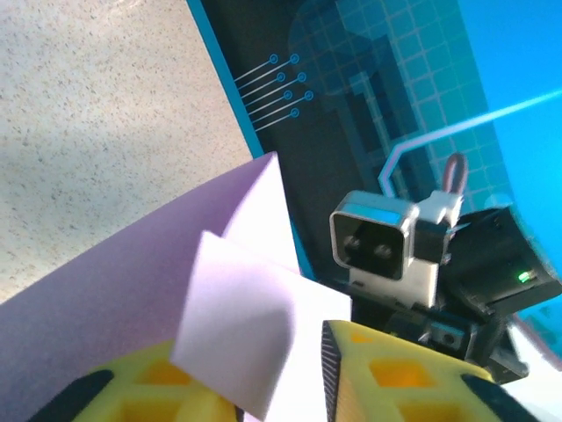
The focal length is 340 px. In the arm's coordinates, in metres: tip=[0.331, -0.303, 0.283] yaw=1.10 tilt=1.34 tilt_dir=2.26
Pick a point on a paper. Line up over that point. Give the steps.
Paper: pixel (248, 340)
Spot straight below the gripper: (285, 336)
Error right in the image ≈ -0.019 m
Error up in the image ≈ -0.006 m
Image right, in the arm's axes = (cos(yaw), sin(yaw)) = (cos(1.10), sin(1.10)) = (0.454, 0.891)
Image up, in the arm's axes = (-sin(yaw), cos(yaw)) = (-0.891, 0.454)
Move = error right × image right + error up × image up = -0.019 × (0.454, 0.891) + (-0.006) × (-0.891, 0.454) = (-0.003, -0.020) m
Goal = tip + move = (0.331, -0.303) + (-0.003, -0.020) = (0.328, -0.323) m
Distance to move = √((-0.003)² + (-0.020)²) = 0.02022 m
Already lined up (within 0.02 m)? 0.02022 ≥ 0.02, so no
